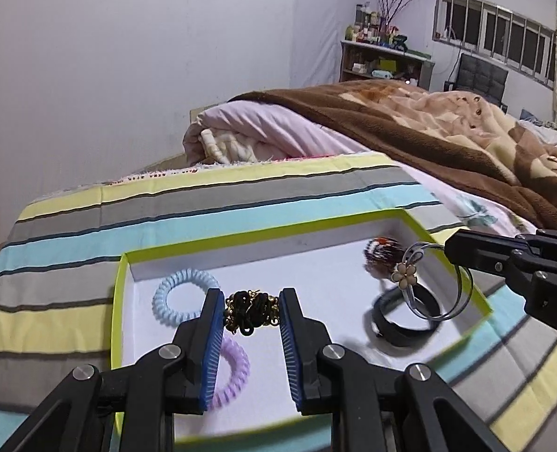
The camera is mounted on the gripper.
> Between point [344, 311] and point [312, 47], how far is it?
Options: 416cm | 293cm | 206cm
206cm
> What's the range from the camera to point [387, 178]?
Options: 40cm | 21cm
40cm
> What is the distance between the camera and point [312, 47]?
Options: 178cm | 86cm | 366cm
178cm
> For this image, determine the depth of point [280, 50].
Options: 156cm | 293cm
156cm
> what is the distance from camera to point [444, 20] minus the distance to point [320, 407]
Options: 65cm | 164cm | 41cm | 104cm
164cm
